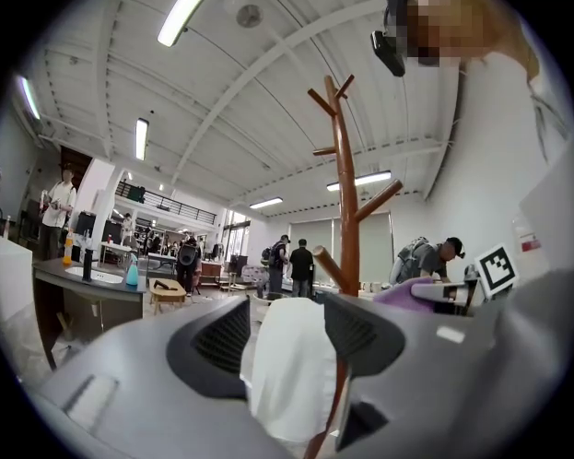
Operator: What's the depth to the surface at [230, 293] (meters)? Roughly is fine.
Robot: Somewhere near 3.21 m.
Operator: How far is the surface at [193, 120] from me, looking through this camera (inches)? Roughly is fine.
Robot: 58 in from the camera.
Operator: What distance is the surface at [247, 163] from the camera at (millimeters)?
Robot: Looks like 2481 mm.
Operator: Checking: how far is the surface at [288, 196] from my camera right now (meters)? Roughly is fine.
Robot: Estimated at 3.70 m.
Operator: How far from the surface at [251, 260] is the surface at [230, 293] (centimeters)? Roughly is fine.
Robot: Close to 214 cm.
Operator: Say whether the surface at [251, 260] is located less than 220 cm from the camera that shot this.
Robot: No.
